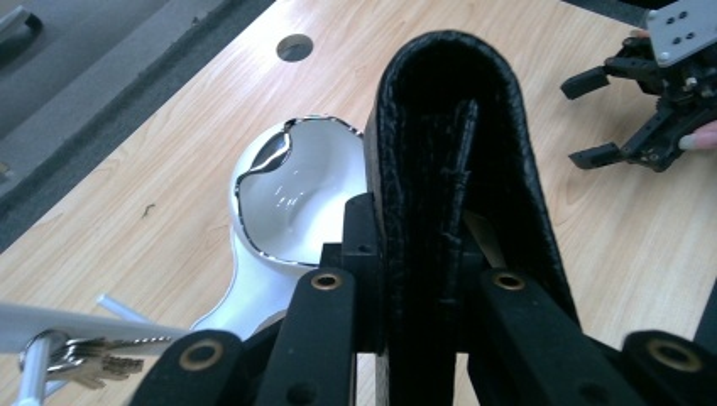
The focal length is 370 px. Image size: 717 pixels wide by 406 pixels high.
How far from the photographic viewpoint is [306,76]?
462 mm

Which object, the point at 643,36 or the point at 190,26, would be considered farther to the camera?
the point at 190,26

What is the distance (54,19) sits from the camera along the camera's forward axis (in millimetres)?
1486

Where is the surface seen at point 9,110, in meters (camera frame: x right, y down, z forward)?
(-1.256, -0.332, 1.311)

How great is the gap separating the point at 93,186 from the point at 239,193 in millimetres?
261

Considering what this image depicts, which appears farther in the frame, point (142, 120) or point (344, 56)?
point (142, 120)

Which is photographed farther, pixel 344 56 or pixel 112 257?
pixel 344 56

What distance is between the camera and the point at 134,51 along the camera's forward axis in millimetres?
1385

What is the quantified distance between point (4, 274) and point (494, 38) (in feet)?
2.038

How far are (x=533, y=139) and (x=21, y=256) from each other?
1.867 feet

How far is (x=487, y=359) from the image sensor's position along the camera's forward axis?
0.234 feet

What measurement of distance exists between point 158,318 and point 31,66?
160.9 cm

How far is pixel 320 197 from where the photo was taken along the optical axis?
37.0cm

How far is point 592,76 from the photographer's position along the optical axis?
0.365 metres

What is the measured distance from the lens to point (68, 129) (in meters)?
1.254

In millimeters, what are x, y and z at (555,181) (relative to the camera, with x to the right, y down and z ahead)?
(202, -22, 376)

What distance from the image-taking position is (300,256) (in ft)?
1.124

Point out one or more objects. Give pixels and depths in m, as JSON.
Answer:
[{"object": "keys", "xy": [80, 359], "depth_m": 0.172}]
